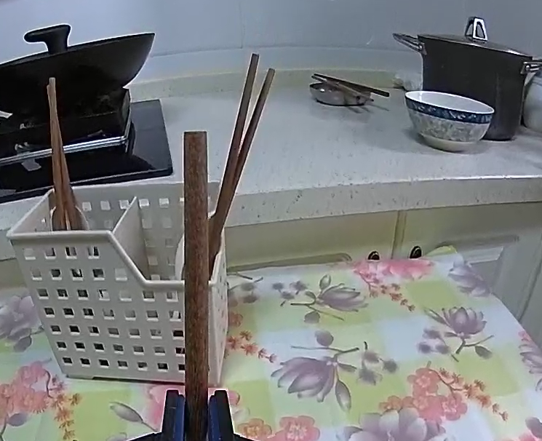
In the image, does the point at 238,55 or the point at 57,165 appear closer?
the point at 57,165

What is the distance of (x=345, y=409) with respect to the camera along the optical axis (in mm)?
326

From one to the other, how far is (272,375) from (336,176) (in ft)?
0.78

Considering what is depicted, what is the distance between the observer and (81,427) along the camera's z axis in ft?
0.98

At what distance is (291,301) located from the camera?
45.3 cm

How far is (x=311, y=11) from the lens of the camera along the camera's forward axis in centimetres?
96.9

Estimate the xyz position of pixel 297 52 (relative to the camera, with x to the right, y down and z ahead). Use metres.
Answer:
(0.072, -0.394, 1.006)

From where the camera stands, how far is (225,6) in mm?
920

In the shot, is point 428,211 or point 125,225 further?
point 428,211

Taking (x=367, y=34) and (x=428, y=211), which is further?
(x=367, y=34)

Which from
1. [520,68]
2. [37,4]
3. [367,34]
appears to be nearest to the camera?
[520,68]

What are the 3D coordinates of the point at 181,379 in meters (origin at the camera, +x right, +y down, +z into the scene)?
(-0.070, 0.127, 0.338)

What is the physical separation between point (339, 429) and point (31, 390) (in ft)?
0.86

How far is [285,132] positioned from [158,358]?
0.43 m

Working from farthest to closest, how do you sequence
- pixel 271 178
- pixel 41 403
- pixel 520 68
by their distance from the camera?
pixel 520 68, pixel 271 178, pixel 41 403

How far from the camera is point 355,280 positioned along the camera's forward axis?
487 millimetres

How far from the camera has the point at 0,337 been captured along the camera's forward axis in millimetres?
391

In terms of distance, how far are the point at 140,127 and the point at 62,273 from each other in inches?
17.47

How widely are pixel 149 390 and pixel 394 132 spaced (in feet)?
1.76

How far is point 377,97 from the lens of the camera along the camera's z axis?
935 mm

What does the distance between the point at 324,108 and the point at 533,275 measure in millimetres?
476

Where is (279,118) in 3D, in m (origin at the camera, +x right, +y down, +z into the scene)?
(0.017, -0.171, 0.743)

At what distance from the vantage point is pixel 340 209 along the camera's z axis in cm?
49.5
